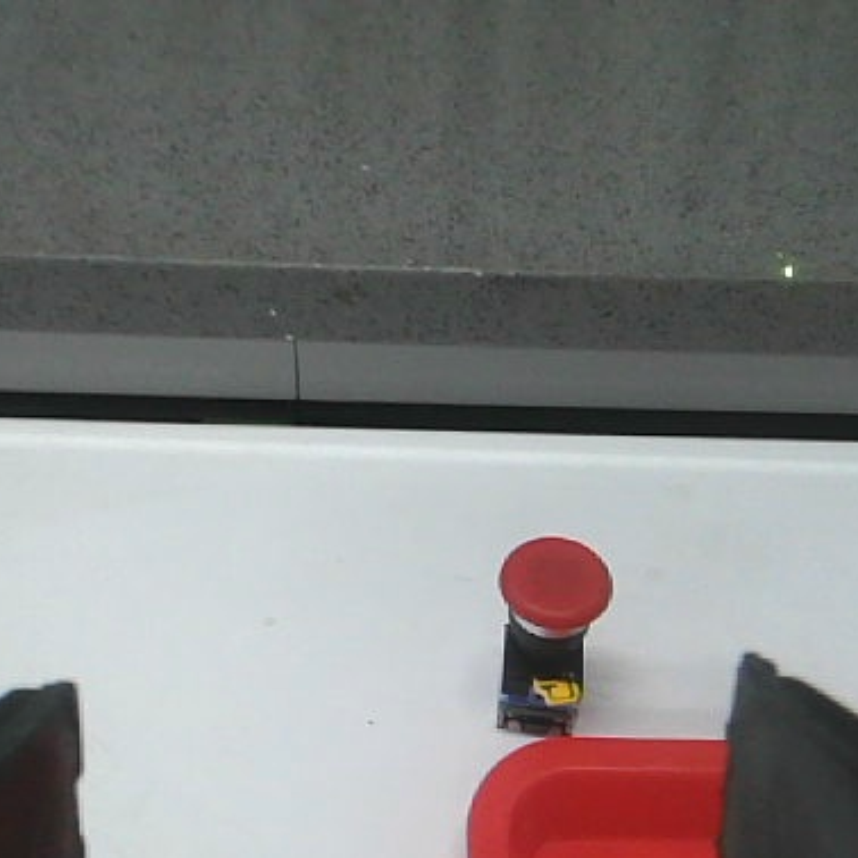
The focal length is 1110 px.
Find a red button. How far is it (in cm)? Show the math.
Pixel: (552, 577)
Edge pixels: (500, 584), (611, 584)
Size in the image = 611 - 500 = 111 px
Real size ≈ 3.8 cm
Distance from the camera = focal length · real size / size in the image = 1110 · 3.8 / 111 = 38.0 cm
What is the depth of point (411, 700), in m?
0.432
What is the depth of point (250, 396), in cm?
53.7
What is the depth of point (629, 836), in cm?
39.1
